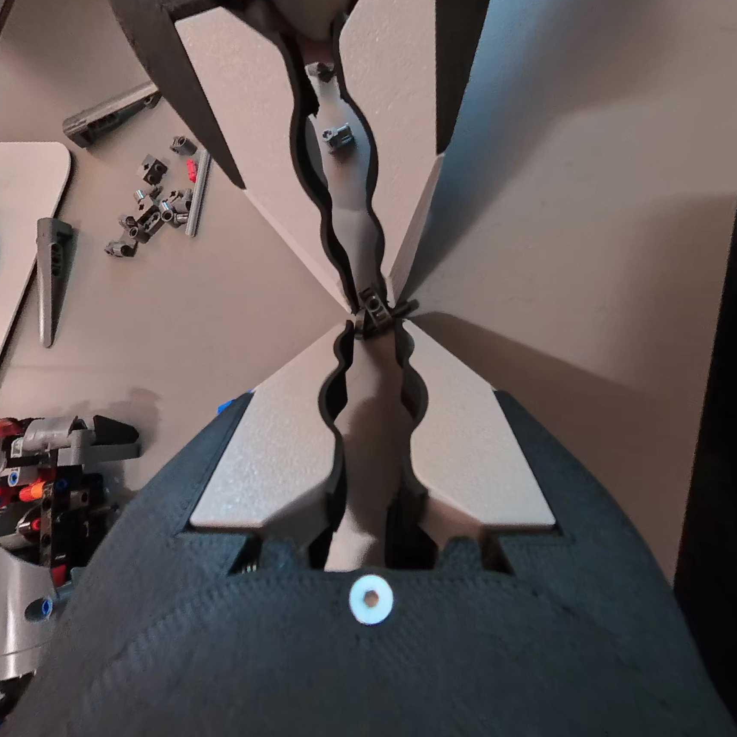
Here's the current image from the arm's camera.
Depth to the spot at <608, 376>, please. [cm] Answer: Approx. 13 centimeters.
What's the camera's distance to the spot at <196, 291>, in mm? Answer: Approx. 199 millimeters.
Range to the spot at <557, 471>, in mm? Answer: Approx. 72 millimeters.
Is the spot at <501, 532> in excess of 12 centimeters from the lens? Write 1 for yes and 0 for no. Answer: 0
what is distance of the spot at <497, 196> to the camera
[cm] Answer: Approx. 15 centimeters.
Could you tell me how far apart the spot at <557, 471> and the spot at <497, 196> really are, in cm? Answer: Approx. 13 centimeters.
